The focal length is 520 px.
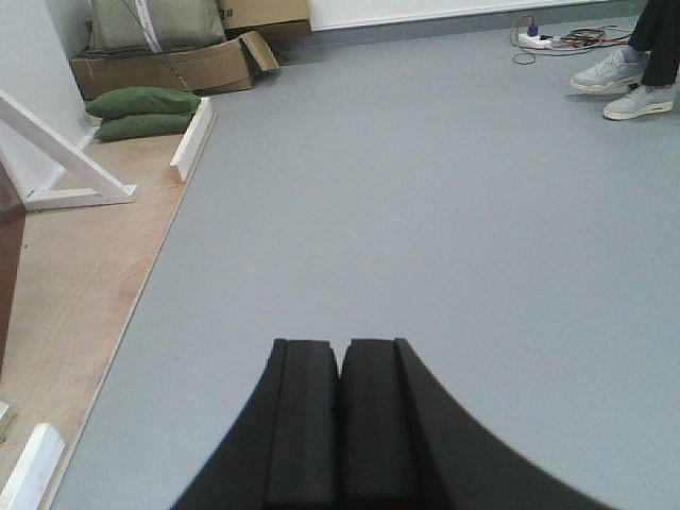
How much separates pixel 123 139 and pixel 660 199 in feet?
6.987

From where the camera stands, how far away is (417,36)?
3189mm

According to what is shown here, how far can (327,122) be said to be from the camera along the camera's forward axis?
2.372m

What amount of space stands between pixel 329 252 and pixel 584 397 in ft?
2.596

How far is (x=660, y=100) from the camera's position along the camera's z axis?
2110 mm

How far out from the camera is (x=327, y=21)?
313.8cm

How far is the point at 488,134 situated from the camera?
2.128 meters

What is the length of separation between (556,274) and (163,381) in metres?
1.050

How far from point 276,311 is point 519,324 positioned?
62.4 cm

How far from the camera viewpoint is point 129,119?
235.9 centimetres

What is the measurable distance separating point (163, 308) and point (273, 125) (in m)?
1.174

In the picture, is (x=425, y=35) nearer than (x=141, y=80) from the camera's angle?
No

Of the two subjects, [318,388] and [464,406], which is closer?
[318,388]

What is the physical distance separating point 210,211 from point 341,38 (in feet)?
5.862

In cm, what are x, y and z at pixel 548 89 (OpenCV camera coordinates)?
(95.0, -67.7, 240.9)

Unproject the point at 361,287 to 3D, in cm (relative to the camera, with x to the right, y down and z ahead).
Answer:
(6.3, 13.7, 147.2)

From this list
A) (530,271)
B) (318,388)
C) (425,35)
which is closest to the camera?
(318,388)

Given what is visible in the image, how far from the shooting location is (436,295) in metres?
1.414

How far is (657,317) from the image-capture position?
1.278 metres

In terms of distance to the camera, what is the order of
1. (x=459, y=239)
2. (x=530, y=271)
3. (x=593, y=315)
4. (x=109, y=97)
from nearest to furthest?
(x=593, y=315) < (x=530, y=271) < (x=459, y=239) < (x=109, y=97)

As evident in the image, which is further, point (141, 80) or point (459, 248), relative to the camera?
point (141, 80)

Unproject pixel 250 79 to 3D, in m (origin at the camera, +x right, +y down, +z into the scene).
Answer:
(-0.469, -0.843, 2.791)

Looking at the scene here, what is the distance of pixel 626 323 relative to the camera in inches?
50.14
